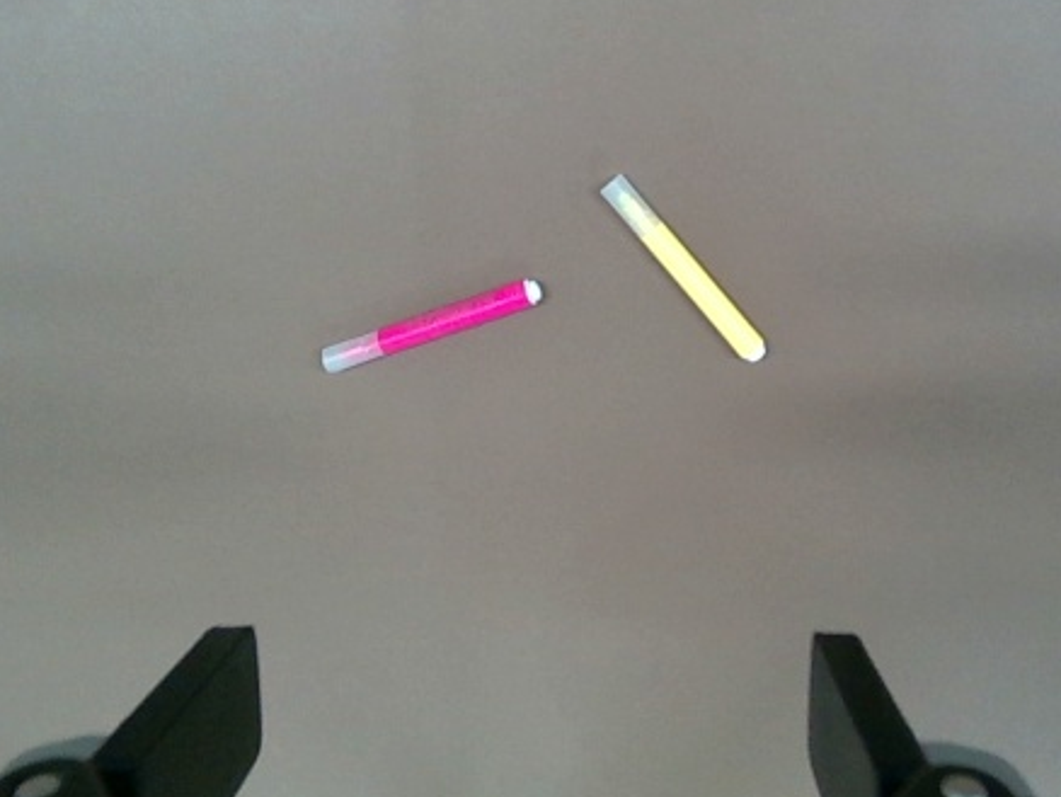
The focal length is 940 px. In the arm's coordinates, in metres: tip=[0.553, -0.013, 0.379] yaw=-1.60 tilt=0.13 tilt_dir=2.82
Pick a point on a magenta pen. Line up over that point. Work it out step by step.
Magenta pen: at (485, 308)
Where the gripper would land: (605, 257)
Gap right in the picture ≈ -0.070 m
Gap up in the picture ≈ -0.029 m
Picture right, in the arm's axes = (cos(yaw), sin(yaw)) = (cos(-1.60), sin(-1.60)) = (-0.029, -1.000)
Picture up, in the arm's axes = (-sin(yaw), cos(yaw)) = (1.000, -0.029)
Move = gap right × picture right + gap up × picture up = -0.070 × (-0.029, -1.000) + (-0.029) × (1.000, -0.029) = (-0.027, 0.071) m
New position = tip + move = (0.553, -0.013) + (-0.027, 0.071) = (0.526, 0.058) m
Distance to move = √((-0.027)² + 0.071²) = 0.076 m
Already lined up (within 0.02 m)? 0.076 ≥ 0.02, so no
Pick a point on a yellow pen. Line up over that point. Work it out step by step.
Yellow pen: at (626, 199)
Where the gripper would land: (605, 257)
Gap right in the picture ≈ 0.012 m
Gap up in the picture ≈ 0.034 m
Picture right, in the arm's axes = (cos(yaw), sin(yaw)) = (cos(-1.60), sin(-1.60)) = (-0.029, -1.000)
Picture up, in the arm's axes = (-sin(yaw), cos(yaw)) = (1.000, -0.029)
Move = gap right × picture right + gap up × picture up = 0.012 × (-0.029, -1.000) + 0.034 × (1.000, -0.029) = (0.034, -0.013) m
New position = tip + move = (0.553, -0.013) + (0.034, -0.013) = (0.587, -0.026) m
Distance to move = √(0.034² + (-0.013)²) = 0.036 m
Already lined up (within 0.02 m)? 0.036 ≥ 0.02, so no
